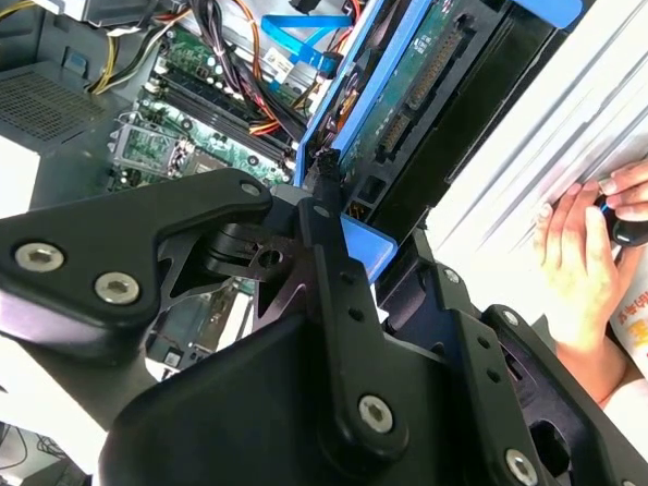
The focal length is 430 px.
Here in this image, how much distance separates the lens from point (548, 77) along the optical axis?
40.6cm

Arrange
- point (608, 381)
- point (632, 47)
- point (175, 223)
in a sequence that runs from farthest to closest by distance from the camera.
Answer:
1. point (608, 381)
2. point (632, 47)
3. point (175, 223)

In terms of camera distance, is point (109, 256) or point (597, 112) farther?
point (597, 112)

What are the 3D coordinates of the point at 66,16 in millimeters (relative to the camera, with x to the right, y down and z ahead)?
(-242, -213, 400)

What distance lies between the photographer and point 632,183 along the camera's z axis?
41.7 centimetres

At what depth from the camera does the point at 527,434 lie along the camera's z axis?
74 mm

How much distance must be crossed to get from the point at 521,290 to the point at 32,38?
59.6 cm

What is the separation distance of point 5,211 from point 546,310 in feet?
1.848

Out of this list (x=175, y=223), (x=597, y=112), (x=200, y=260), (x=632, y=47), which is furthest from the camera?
(x=597, y=112)

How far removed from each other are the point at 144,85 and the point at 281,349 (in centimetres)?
42.8

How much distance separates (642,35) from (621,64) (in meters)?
0.027

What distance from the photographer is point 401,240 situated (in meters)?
0.142

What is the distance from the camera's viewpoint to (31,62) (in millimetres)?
417

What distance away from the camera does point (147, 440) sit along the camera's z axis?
5.3cm

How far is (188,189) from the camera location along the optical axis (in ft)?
0.315

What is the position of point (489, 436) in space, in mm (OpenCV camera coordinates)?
(27, 31, 69)

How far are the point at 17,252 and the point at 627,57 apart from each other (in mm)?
496

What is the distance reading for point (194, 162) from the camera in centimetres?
45.8

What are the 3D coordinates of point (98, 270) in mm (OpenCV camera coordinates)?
(-35, 4, 67)

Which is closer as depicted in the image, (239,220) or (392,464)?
(392,464)

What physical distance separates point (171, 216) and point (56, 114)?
0.352 meters

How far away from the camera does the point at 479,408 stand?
0.244 feet

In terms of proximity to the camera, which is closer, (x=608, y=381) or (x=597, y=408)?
(x=597, y=408)
